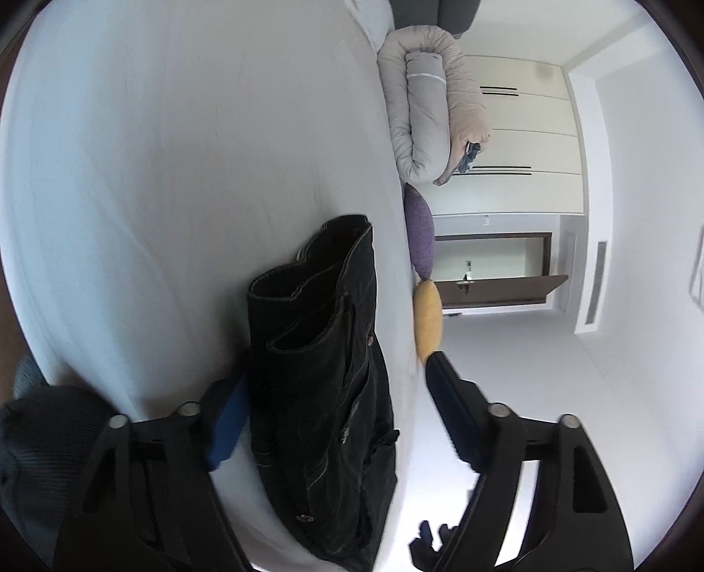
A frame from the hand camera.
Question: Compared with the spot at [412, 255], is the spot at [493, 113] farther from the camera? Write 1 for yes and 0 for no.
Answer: 1

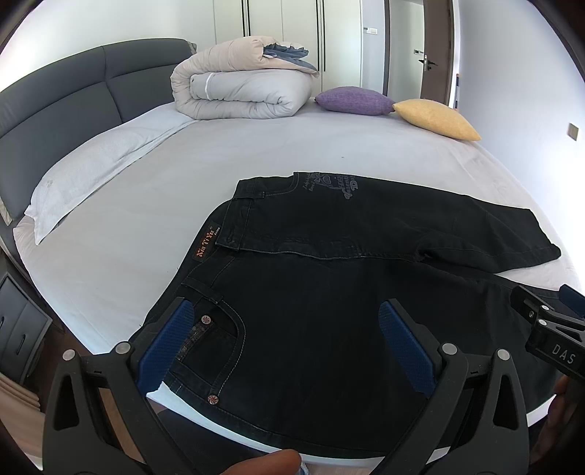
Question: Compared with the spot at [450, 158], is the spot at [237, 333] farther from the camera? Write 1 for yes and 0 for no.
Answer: 0

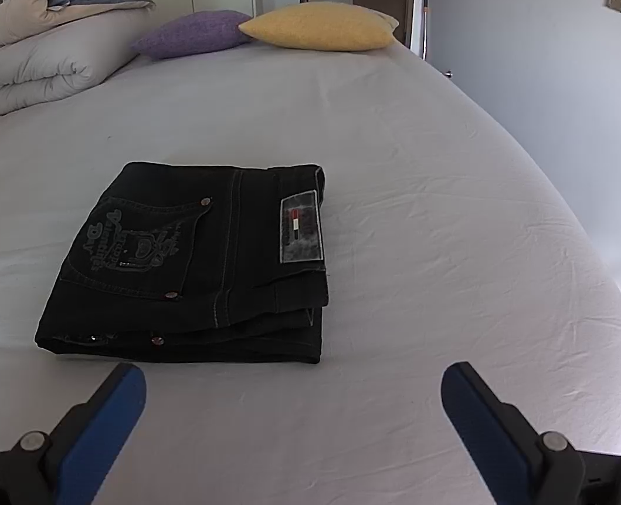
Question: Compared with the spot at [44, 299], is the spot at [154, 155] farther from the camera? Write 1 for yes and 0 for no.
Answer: 1

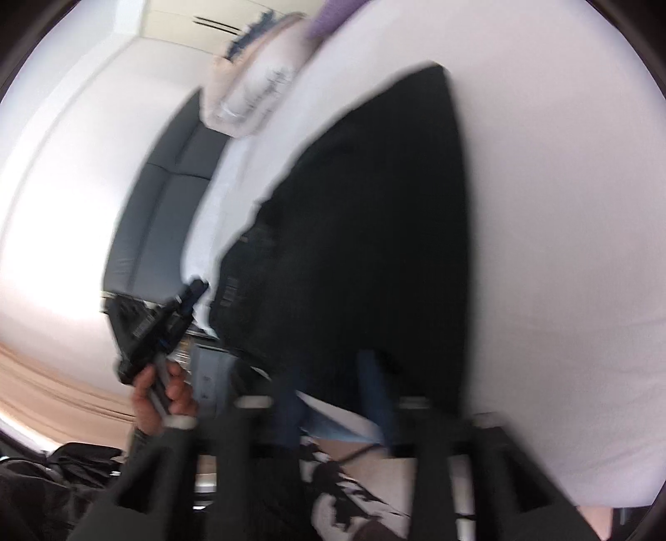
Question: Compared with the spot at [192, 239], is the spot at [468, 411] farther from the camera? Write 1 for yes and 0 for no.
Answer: 0

